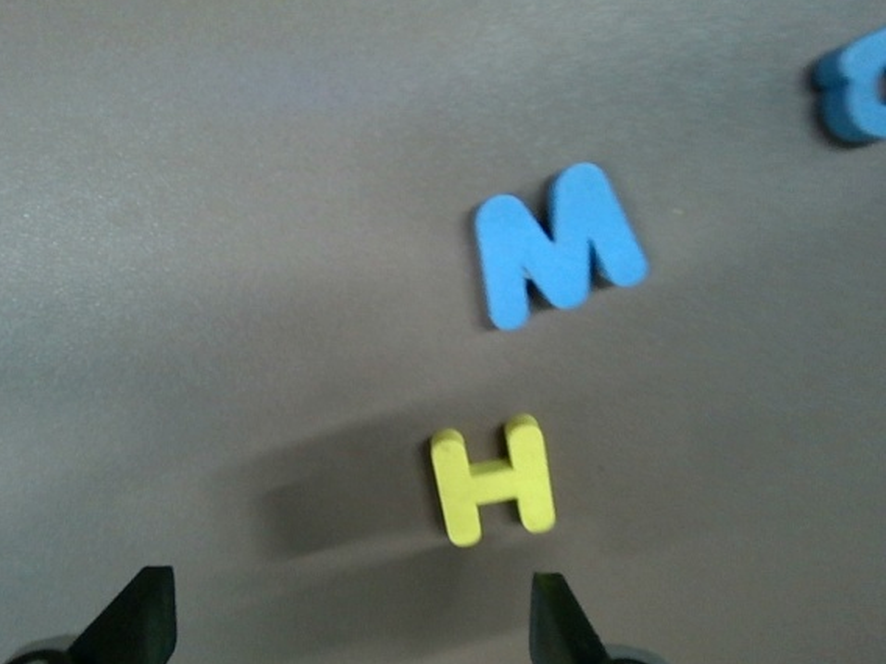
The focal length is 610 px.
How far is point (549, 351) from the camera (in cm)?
15.8
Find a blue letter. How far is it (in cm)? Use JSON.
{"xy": [593, 233], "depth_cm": 14.3}
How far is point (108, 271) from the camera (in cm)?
15.2
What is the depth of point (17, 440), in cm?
16.5
